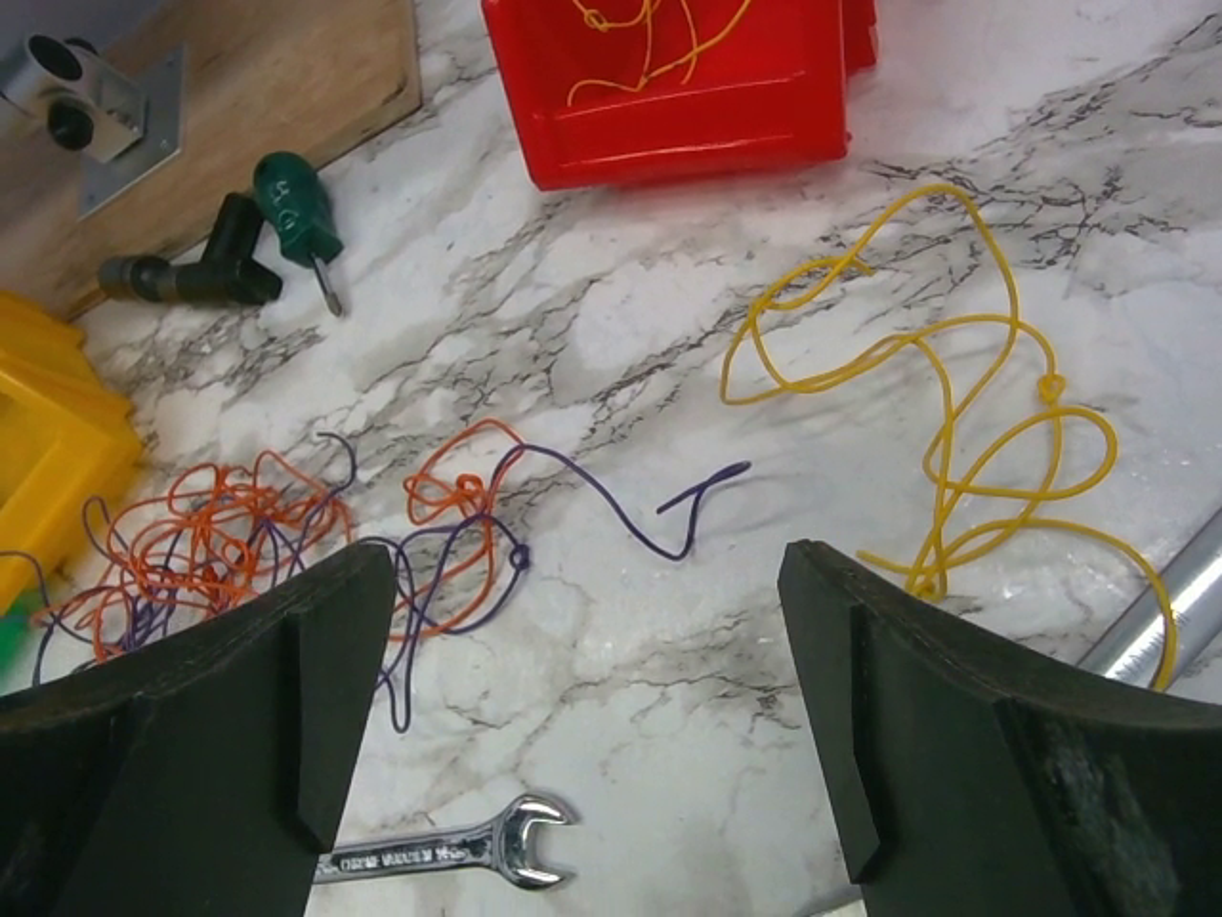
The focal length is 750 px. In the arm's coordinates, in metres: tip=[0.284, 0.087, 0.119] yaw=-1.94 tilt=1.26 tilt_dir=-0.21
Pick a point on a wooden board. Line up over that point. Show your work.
Wooden board: pixel (308, 77)
Spot straight below the gripper: (746, 626)
Gap right in the picture ≈ -0.221 m
Gap up in the picture ≈ 0.312 m
Picture right, in the arm's axes = (cos(yaw), sin(yaw)) = (cos(-1.94), sin(-1.94)) = (-0.361, -0.933)
Picture up, in the arm's axes = (-sin(yaw), cos(yaw)) = (0.933, -0.361)
Move = gap right × picture right + gap up × picture up = -0.221 × (-0.361, -0.933) + 0.312 × (0.933, -0.361) = (0.371, 0.094) m
New position = tip + move = (0.284, 0.087) + (0.371, 0.094) = (0.655, 0.181) m
Distance to move = √(0.371² + 0.094²) = 0.383 m
Already lined up (within 0.02 m)? 0.383 ≥ 0.02, so no
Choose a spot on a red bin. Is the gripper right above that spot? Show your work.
Red bin: pixel (760, 100)
Spot straight below the gripper: (746, 626)
Gap right in the picture ≈ 0.031 m
Gap up in the picture ≈ 0.157 m
Picture right, in the arm's axes = (cos(yaw), sin(yaw)) = (cos(-1.94), sin(-1.94)) = (-0.361, -0.933)
Picture up, in the arm's axes = (-sin(yaw), cos(yaw)) = (0.933, -0.361)
Move = gap right × picture right + gap up × picture up = 0.031 × (-0.361, -0.933) + 0.157 × (0.933, -0.361) = (0.135, -0.086) m
New position = tip + move = (0.284, 0.087) + (0.135, -0.086) = (0.419, 0.001) m
Distance to move = √(0.135² + (-0.086)²) = 0.160 m
Lined up (within 0.02 m)? 0.160 ≥ 0.02, so no
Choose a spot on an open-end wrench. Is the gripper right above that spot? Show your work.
Open-end wrench: pixel (499, 845)
Spot straight below the gripper: (746, 626)
Gap right in the picture ≈ -0.090 m
Gap up in the picture ≈ -0.067 m
Picture right, in the arm's axes = (cos(yaw), sin(yaw)) = (cos(-1.94), sin(-1.94)) = (-0.361, -0.933)
Picture up, in the arm's axes = (-sin(yaw), cos(yaw)) = (0.933, -0.361)
Move = gap right × picture right + gap up × picture up = -0.090 × (-0.361, -0.933) + (-0.067) × (0.933, -0.361) = (-0.030, 0.108) m
New position = tip + move = (0.284, 0.087) + (-0.030, 0.108) = (0.254, 0.195) m
Distance to move = √((-0.030)² + 0.108²) = 0.112 m
Lined up (within 0.02 m)? 0.112 ≥ 0.02, so no
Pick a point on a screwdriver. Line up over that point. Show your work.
Screwdriver: pixel (291, 195)
Spot straight below the gripper: (746, 626)
Gap right in the picture ≈ -0.203 m
Gap up in the picture ≈ 0.217 m
Picture right, in the arm's axes = (cos(yaw), sin(yaw)) = (cos(-1.94), sin(-1.94)) = (-0.361, -0.933)
Picture up, in the arm's axes = (-sin(yaw), cos(yaw)) = (0.933, -0.361)
Move = gap right × picture right + gap up × picture up = -0.203 × (-0.361, -0.933) + 0.217 × (0.933, -0.361) = (0.276, 0.111) m
New position = tip + move = (0.284, 0.087) + (0.276, 0.111) = (0.560, 0.198) m
Distance to move = √(0.276² + 0.111²) = 0.297 m
Already lined up (within 0.02 m)? 0.297 ≥ 0.02, so no
